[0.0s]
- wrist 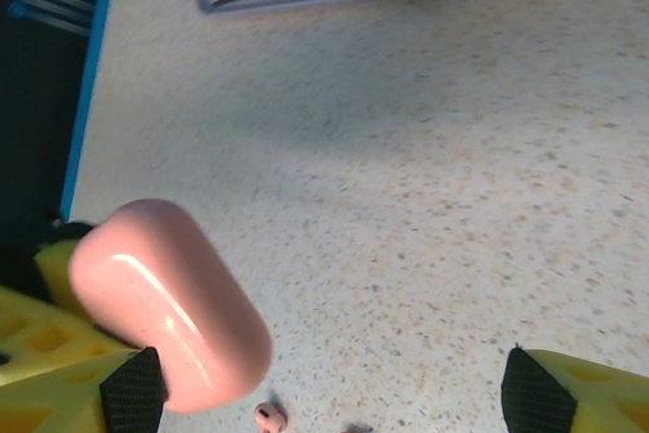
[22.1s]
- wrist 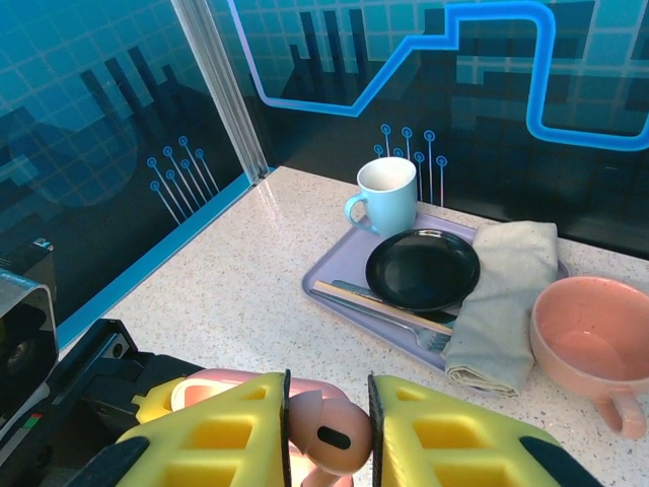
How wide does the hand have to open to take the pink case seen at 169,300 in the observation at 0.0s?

approx. 1.3 in

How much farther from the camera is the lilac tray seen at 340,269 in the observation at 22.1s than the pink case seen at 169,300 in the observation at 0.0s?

18.4 in

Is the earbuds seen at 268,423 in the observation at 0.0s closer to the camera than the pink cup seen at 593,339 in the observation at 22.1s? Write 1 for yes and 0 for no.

1

